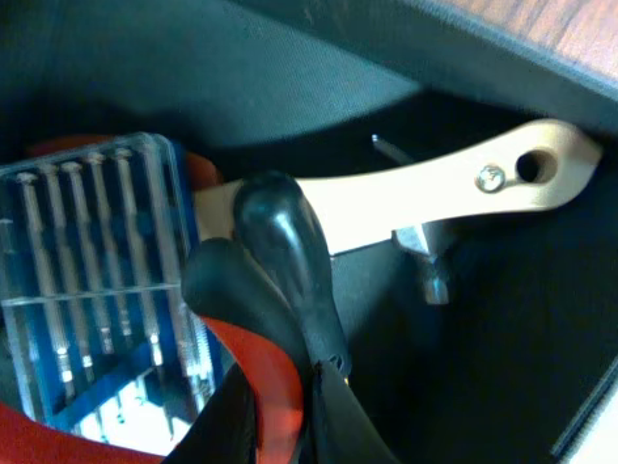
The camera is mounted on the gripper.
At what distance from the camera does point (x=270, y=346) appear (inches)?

Approximately 3.1 in.

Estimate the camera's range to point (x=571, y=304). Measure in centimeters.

Approximately 11.6 cm.

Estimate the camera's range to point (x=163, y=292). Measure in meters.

Approximately 0.135 m.

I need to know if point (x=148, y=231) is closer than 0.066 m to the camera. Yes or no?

No.

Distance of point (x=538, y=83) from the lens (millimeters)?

Approximately 92 mm.

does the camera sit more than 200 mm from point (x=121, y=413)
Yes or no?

No.

